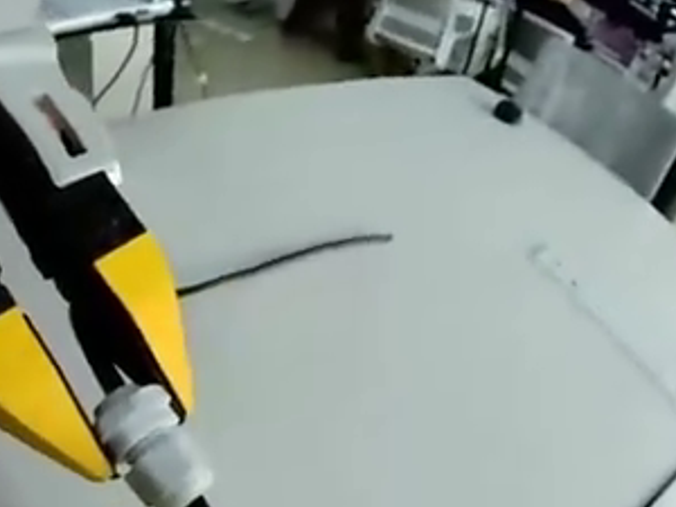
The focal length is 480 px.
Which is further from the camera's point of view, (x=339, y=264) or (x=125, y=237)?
(x=339, y=264)

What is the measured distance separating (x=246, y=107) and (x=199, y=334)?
1.358 ft

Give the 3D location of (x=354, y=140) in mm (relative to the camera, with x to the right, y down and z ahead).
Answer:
(28, -152, 639)

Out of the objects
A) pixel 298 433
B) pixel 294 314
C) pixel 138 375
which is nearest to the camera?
pixel 138 375

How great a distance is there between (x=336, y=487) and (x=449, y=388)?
129mm

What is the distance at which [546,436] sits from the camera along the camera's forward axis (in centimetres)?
34.8

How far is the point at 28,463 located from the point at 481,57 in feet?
12.87

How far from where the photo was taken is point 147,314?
0.12 m

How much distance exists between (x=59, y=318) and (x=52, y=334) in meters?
0.01

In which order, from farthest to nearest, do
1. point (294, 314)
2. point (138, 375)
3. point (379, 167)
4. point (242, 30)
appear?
1. point (242, 30)
2. point (379, 167)
3. point (294, 314)
4. point (138, 375)

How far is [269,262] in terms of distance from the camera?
40.6 centimetres

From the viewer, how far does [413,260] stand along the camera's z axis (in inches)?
18.37

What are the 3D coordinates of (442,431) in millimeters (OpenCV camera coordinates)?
(81, 123, 323)

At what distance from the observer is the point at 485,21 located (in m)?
3.29

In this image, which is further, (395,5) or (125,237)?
(395,5)

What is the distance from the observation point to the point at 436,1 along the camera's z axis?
2.34m

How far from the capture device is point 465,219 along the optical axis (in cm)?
56.0

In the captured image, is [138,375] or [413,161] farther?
[413,161]

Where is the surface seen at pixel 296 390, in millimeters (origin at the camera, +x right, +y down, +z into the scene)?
(-26, 93, 315)

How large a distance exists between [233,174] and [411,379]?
284 mm

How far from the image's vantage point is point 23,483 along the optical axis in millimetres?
204

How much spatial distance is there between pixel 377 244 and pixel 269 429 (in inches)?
9.20

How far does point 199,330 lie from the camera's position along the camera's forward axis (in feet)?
1.08
